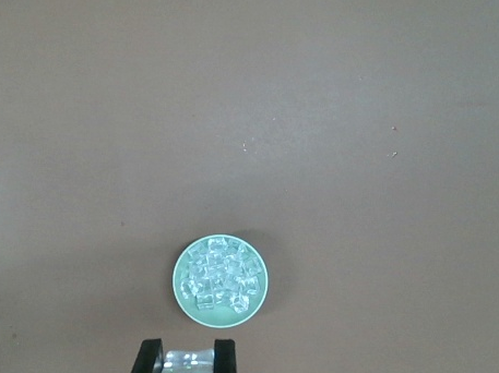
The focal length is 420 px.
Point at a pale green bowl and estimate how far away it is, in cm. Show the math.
Position in the image: (221, 316)
Edge pixels: (173, 281), (268, 281)
Size in the image = 268 - 173 = 95 px
Real size ≈ 13.5 cm
Distance from the camera = focal length · real size / size in the image = 420 · 13.5 / 95 = 59.7 cm
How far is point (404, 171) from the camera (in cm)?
62.7
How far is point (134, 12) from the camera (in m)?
0.618
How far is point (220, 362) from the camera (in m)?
0.138
